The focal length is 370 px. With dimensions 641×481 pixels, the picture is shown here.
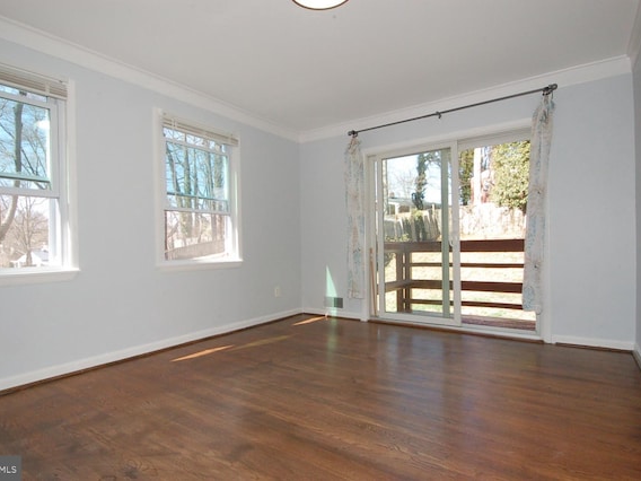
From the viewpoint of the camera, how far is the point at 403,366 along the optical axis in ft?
9.74

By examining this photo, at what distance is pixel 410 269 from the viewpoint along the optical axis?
452cm

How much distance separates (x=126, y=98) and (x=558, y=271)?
428cm

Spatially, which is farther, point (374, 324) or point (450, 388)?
point (374, 324)

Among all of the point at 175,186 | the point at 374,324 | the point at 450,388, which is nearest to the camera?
the point at 450,388

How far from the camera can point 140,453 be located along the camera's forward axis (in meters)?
1.71

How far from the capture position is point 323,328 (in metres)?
4.36

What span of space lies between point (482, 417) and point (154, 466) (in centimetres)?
171

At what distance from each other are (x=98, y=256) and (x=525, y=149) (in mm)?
4855

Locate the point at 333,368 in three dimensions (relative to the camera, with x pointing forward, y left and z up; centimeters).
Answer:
(292, -10, -102)

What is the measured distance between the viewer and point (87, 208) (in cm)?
290

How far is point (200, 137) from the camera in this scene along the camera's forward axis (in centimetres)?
387

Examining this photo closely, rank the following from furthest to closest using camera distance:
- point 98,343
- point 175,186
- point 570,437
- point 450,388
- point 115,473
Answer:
point 175,186 > point 98,343 > point 450,388 > point 570,437 > point 115,473

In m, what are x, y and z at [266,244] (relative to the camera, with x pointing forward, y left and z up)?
(4.72, 0.70, -0.05)

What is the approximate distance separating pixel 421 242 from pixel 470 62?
195 centimetres

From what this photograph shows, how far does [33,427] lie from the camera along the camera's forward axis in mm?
1940

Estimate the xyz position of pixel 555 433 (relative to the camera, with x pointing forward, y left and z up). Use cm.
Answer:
(192, -119, -98)

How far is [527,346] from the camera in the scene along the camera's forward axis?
3.55m

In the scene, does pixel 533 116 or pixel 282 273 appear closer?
pixel 533 116

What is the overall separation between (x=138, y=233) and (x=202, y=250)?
31.5 inches

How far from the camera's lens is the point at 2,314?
242cm

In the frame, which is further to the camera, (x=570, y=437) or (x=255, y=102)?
(x=255, y=102)

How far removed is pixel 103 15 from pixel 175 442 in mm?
2735
